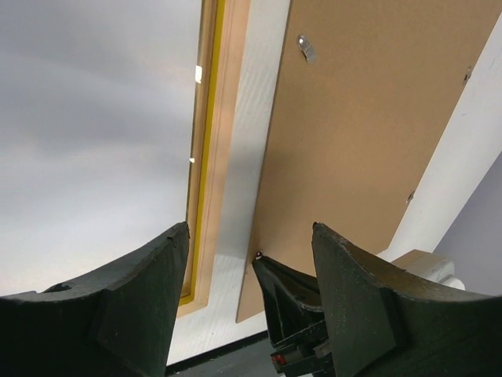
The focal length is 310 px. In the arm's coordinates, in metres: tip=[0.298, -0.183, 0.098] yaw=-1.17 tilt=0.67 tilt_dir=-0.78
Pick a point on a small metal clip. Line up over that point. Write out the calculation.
Small metal clip: pixel (307, 49)
Where the gripper would land: (166, 162)
Gap right in the image ≈ 0.113 m
Gap up in the image ≈ 0.054 m
Image right, in the arm's axes = (cos(yaw), sin(yaw)) = (cos(-1.17), sin(-1.17)) = (0.390, -0.921)
Image up, in the arm's axes = (-sin(yaw), cos(yaw)) = (0.921, 0.390)
Move = gap right * image right + gap up * image up = 0.113 * (0.390, -0.921) + 0.054 * (0.921, 0.390) = (0.094, -0.083) m
Target = tip + move = (0.298, -0.183) + (0.094, -0.083) = (0.392, -0.266) m
Distance to move = sqrt(0.094^2 + (-0.083)^2) = 0.125 m
Already lined up (within 0.02 m)? 0.125 >= 0.02, so no
